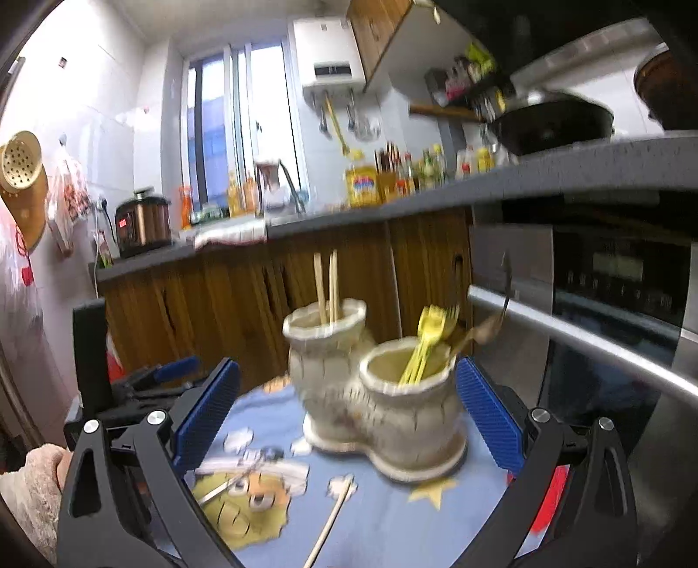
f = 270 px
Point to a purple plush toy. no purple plush toy in this image
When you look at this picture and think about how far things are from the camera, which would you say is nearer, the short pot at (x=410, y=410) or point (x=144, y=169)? short pot at (x=410, y=410)
